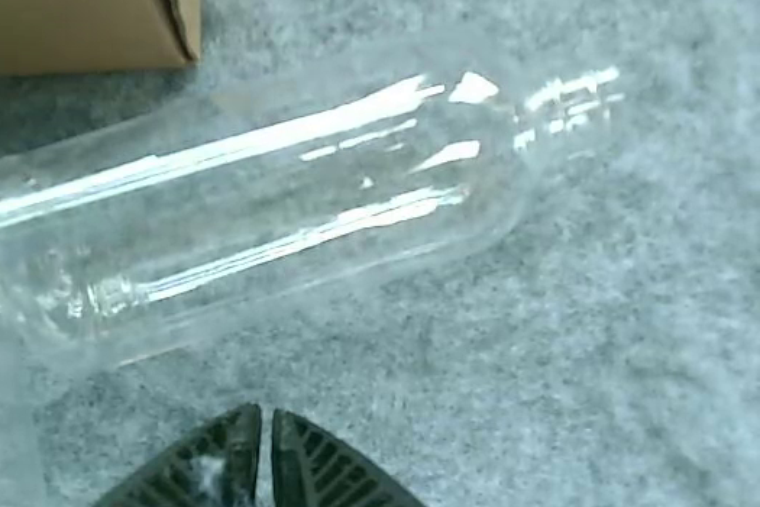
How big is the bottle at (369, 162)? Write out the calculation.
Physical span ≈ 14.1 cm
Edge pixels: (0, 281), (619, 83)
Span in pixels = √((619 - 0)² + (281 - 83)²) = 650 px
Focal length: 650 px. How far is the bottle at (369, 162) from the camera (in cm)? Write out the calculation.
Distance = focal length × physical span / span in pixels = 650 × 14.1 / 650 = 14.1 cm
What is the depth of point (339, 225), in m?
0.14
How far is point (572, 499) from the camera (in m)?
0.13
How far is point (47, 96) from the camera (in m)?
0.15
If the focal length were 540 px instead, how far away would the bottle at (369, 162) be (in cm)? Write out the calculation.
Distance = focal length × physical span / span in pixels = 540 × 14.1 / 650 = 11.7 cm
